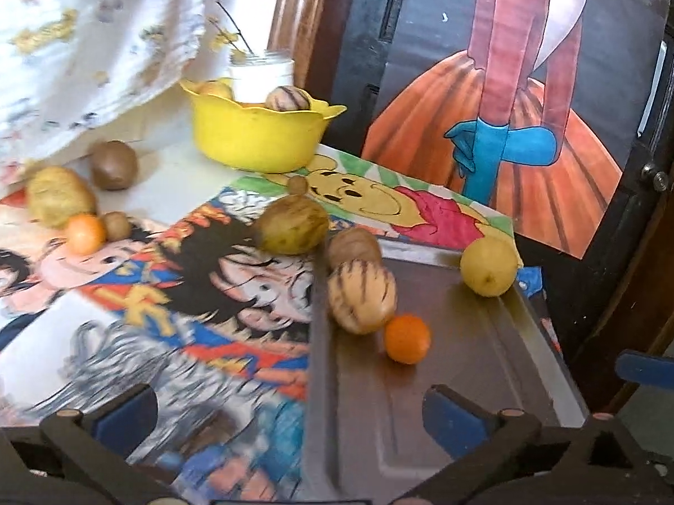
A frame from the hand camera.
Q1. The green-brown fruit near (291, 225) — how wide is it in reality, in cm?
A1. 5.9

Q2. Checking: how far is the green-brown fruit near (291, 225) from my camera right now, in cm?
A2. 34.0

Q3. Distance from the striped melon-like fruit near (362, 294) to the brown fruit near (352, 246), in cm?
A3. 6.8

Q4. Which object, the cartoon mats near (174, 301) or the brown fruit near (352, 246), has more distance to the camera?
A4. brown fruit

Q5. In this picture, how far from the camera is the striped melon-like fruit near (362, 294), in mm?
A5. 270

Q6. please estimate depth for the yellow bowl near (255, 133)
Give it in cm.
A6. 46.1

